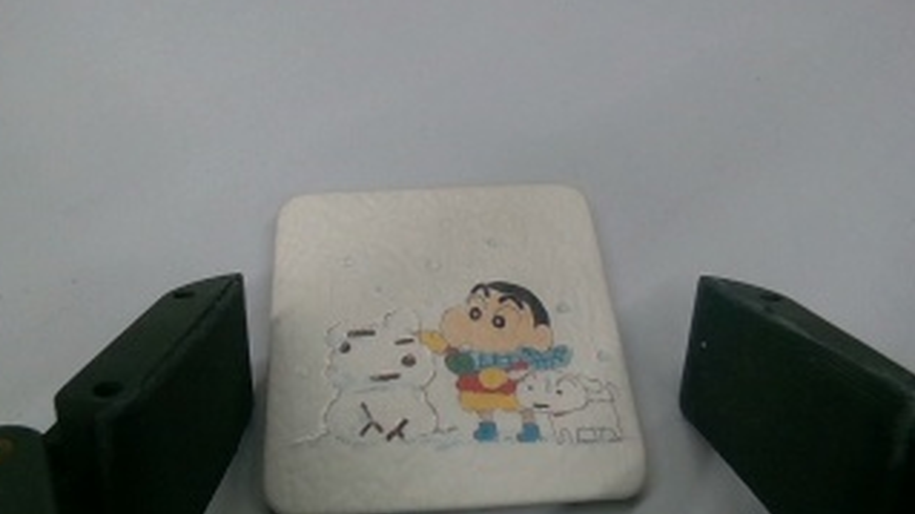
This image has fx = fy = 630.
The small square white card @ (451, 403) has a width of 6 centimeters.
